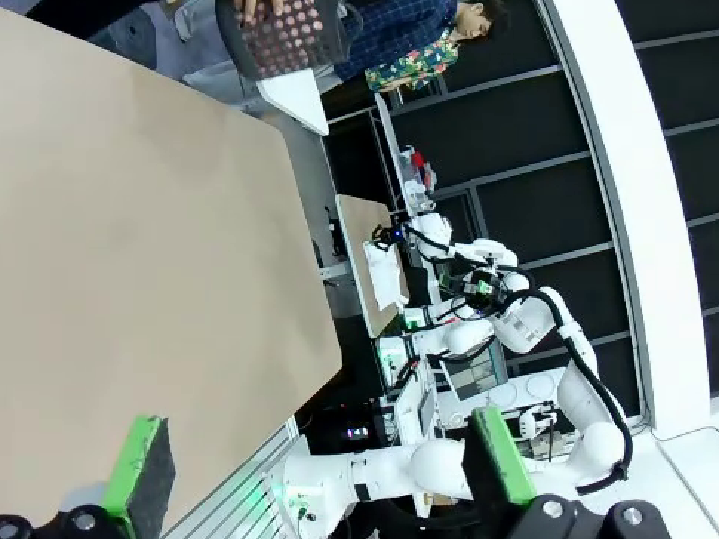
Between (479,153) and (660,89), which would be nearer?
(660,89)

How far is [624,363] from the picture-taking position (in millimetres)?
4177

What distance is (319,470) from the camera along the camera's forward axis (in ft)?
3.588

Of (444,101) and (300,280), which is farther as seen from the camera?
(444,101)

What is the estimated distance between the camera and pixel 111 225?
1.862ft

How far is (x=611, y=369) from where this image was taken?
4220 mm

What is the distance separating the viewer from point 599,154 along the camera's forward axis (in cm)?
390.7

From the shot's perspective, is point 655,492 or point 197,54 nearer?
point 197,54

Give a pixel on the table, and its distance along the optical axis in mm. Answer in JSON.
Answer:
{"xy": [73, 239], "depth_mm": 499}

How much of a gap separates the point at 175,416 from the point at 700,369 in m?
4.366

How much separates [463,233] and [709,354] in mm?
2345

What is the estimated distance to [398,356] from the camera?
7.276ft

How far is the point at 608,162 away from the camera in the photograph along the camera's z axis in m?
3.801

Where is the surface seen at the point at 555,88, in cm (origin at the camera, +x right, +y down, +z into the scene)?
(161.1, -147.3, 404.3)

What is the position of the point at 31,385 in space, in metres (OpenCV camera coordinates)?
(-0.283, 0.101, 0.400)

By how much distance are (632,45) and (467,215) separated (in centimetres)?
197.9

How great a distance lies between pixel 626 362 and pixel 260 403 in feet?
13.719

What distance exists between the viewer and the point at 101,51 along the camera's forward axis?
0.606m
